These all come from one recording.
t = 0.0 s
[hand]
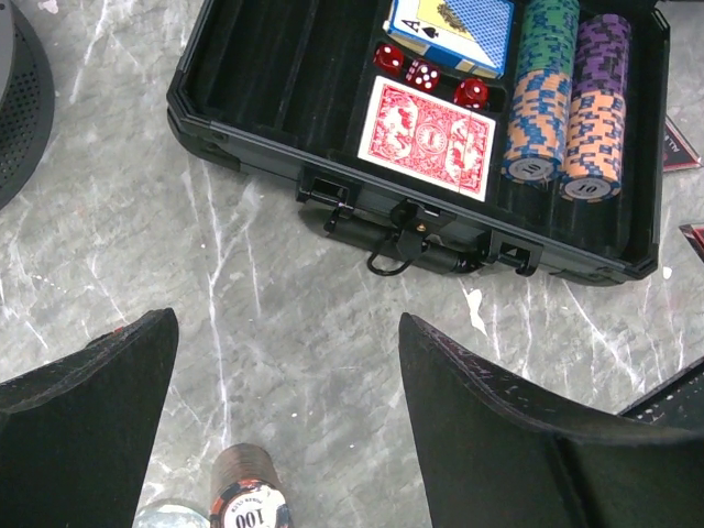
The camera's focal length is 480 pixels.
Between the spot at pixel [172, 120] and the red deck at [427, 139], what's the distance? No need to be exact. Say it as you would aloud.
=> Six inches.
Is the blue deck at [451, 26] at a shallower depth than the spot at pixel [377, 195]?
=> No.
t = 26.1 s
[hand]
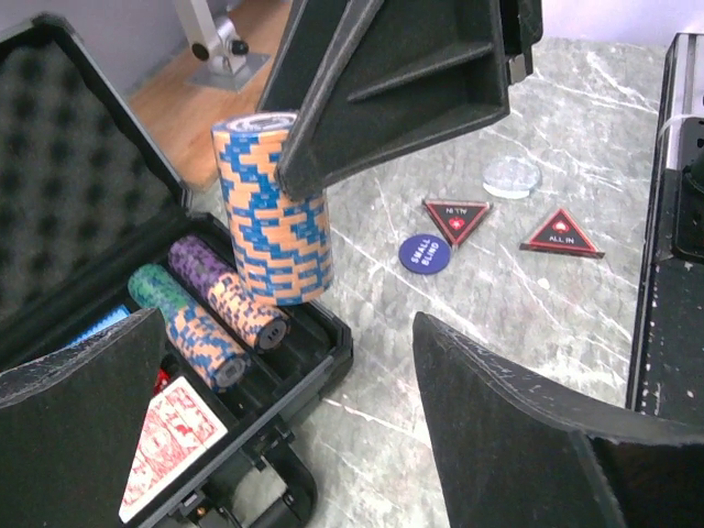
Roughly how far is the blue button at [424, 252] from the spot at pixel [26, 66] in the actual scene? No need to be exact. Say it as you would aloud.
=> Sixteen inches.
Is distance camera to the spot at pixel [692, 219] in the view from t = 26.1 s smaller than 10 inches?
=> No.
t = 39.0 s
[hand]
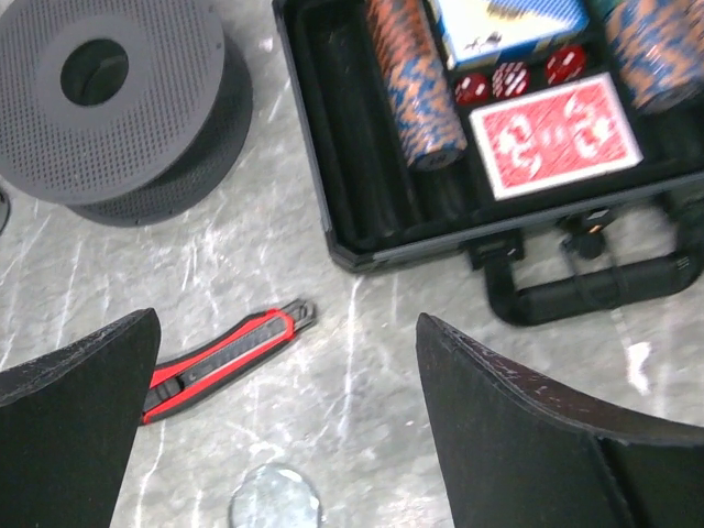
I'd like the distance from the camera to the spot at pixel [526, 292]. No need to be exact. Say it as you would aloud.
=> Twelve inches.
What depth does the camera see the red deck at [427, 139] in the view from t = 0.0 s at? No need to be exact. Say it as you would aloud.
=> Thirteen inches.
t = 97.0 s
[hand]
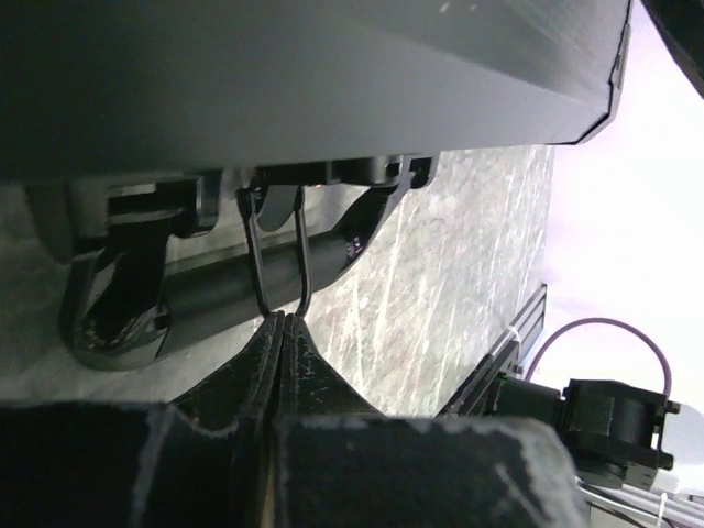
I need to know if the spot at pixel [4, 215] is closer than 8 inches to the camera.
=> Yes.
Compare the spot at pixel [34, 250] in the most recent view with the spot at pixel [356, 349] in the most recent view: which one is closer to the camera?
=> The spot at pixel [34, 250] in the most recent view.
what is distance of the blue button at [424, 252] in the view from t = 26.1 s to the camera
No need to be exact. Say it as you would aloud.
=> Eighteen inches.
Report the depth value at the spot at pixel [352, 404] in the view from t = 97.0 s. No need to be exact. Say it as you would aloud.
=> Three inches.
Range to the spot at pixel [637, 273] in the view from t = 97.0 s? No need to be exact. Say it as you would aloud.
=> Twenty-seven inches.
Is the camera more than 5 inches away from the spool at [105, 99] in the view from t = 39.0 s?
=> Yes.
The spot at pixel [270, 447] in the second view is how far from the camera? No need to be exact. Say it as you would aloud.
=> Thirteen inches.
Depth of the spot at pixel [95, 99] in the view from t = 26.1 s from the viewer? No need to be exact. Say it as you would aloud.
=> Seventeen inches.
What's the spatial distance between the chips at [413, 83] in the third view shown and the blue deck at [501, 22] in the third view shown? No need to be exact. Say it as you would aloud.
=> Three inches.
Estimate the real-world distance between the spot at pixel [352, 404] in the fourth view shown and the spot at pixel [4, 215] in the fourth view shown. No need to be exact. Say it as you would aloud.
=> Four inches.
